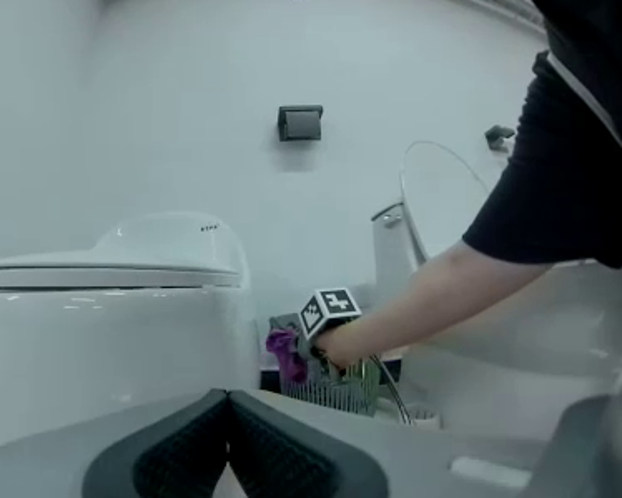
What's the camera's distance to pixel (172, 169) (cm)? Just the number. 92.6
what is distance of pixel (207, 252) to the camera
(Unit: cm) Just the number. 56.1
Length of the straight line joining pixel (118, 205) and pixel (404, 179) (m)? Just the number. 1.077
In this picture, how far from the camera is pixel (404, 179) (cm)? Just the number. 72.8
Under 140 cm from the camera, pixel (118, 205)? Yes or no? Yes
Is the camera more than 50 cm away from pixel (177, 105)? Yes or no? Yes
